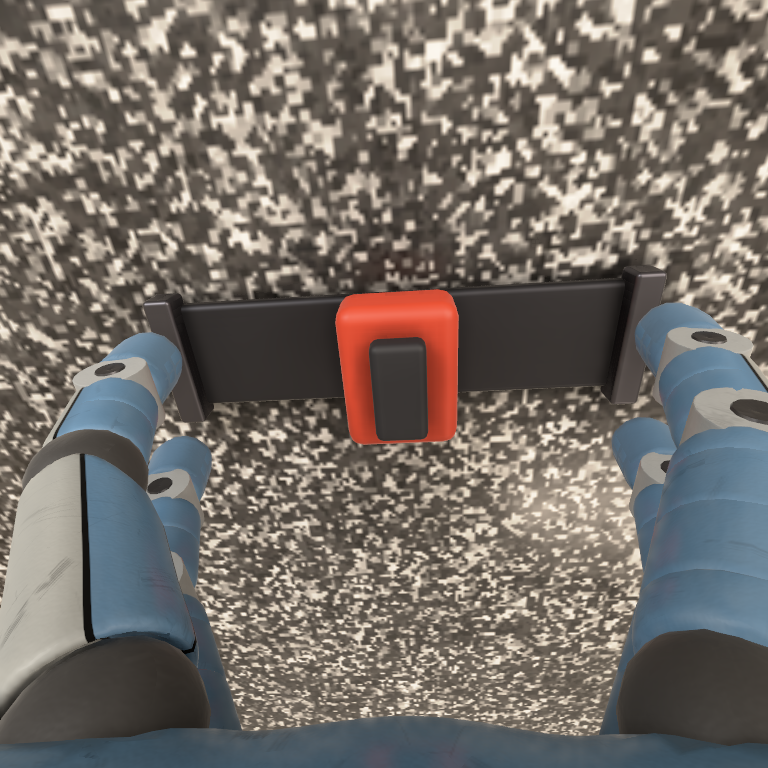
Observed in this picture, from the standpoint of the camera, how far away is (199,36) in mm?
151

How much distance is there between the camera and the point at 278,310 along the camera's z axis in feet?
0.615

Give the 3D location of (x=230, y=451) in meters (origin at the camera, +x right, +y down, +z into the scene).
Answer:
(-0.084, 0.037, 0.237)

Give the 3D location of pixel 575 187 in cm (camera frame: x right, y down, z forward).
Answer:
(7.5, -7.7, 17.1)

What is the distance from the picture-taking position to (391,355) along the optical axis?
14.8 centimetres

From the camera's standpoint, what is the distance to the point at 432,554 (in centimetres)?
27.0

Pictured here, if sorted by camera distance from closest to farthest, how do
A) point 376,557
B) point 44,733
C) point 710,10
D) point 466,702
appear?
point 44,733 < point 710,10 < point 376,557 < point 466,702

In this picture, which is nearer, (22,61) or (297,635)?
(22,61)

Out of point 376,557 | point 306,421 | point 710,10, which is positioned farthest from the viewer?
point 376,557

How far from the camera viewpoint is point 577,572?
27.4 centimetres

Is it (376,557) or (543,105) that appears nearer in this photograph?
(543,105)

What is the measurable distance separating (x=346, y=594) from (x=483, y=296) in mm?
218

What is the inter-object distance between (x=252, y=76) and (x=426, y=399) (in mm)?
132

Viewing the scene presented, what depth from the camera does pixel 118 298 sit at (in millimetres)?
197

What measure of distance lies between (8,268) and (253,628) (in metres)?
0.266

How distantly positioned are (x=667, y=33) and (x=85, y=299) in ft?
0.825

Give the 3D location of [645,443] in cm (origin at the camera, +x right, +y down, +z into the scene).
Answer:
(7.5, 1.7, 12.5)

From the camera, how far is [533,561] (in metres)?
0.270

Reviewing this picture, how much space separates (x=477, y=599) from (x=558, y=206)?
244mm

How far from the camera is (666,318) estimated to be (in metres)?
0.111

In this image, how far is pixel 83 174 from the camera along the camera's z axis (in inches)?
6.82

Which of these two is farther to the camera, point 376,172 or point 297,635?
point 297,635

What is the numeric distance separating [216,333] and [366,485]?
115mm
